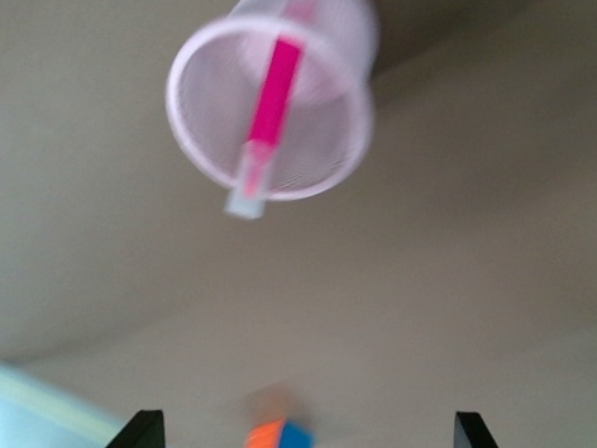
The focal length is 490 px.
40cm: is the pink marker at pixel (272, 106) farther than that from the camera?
no
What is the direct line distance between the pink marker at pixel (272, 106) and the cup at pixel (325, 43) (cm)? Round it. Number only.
6
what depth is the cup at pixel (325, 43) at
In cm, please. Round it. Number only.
20
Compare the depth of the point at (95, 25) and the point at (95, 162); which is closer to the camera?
point at (95, 25)
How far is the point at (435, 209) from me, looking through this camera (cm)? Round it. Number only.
36
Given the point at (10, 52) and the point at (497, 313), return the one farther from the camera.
point at (497, 313)
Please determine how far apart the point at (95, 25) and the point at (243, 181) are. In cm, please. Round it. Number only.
15
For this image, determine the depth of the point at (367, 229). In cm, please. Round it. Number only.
38
